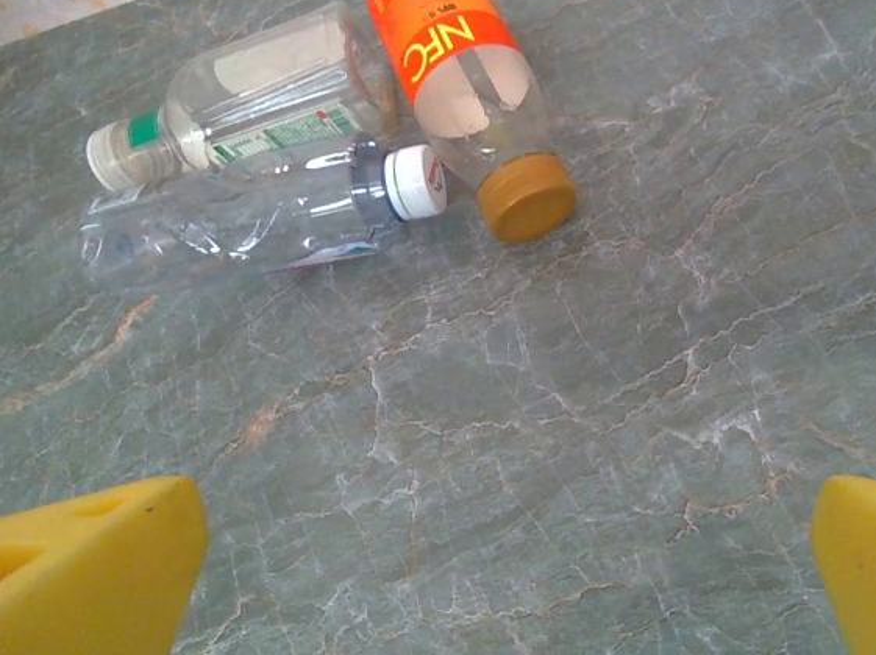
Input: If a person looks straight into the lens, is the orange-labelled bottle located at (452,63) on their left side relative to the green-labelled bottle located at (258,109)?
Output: yes
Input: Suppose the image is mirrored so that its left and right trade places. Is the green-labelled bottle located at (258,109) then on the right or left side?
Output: right
